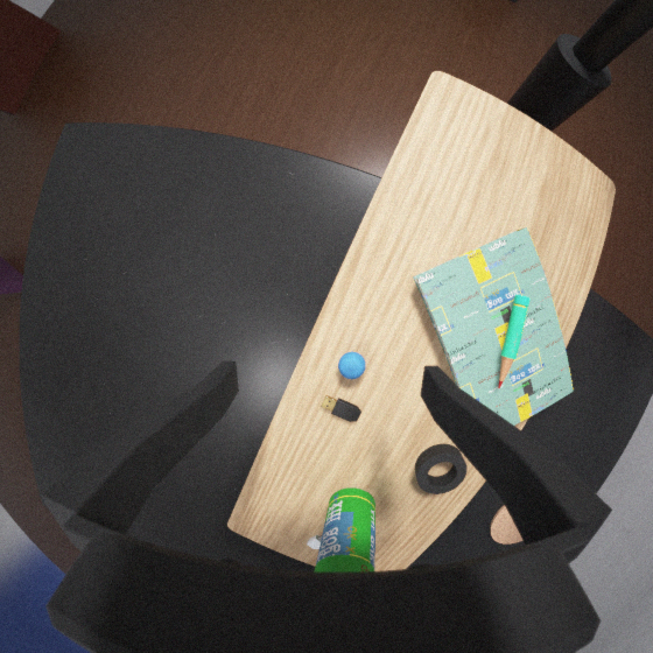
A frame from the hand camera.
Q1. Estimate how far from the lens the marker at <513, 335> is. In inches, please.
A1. 8.9 in

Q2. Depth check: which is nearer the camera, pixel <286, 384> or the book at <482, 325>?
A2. the book at <482, 325>

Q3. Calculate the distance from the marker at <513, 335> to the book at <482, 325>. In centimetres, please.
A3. 3.0 cm

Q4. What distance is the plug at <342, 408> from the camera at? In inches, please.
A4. 11.2 in

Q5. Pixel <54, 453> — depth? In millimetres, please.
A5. 393 mm

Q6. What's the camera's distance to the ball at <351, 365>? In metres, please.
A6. 0.260 m

